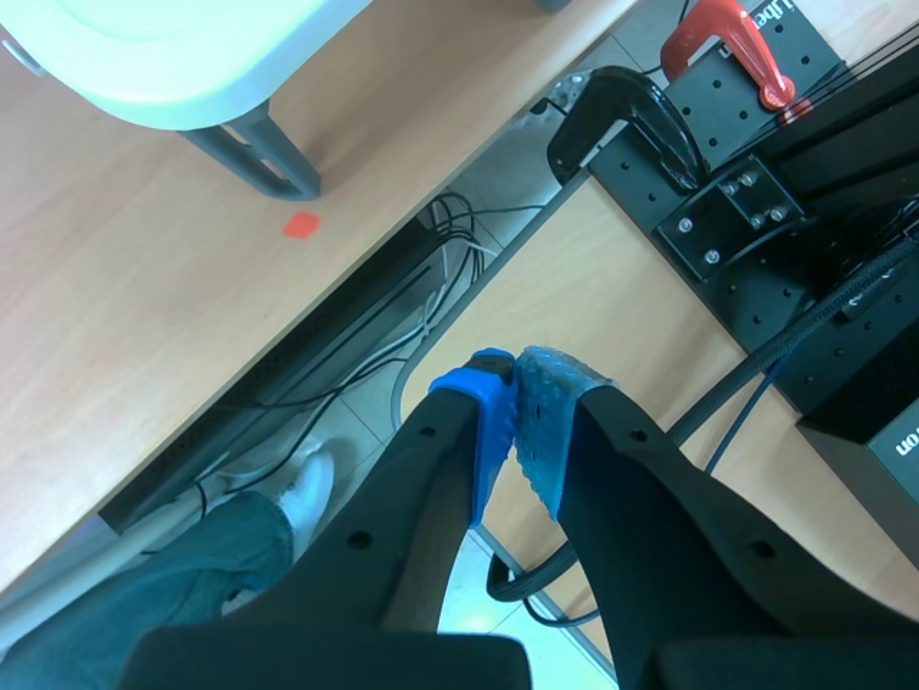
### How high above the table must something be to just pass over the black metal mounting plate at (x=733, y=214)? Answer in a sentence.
It reaches 2.7 inches.

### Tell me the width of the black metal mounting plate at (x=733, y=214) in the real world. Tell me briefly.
Roughly 2.2 inches.

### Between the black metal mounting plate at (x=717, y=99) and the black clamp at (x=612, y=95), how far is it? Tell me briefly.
Around 3.0 inches.

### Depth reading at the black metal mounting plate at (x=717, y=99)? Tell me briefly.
Depth: 16.1 inches.

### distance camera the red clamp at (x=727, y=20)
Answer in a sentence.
It's roughly 15.5 inches from the lens.

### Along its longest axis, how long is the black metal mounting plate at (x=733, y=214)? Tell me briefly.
Roughly 3.1 inches at its longest.

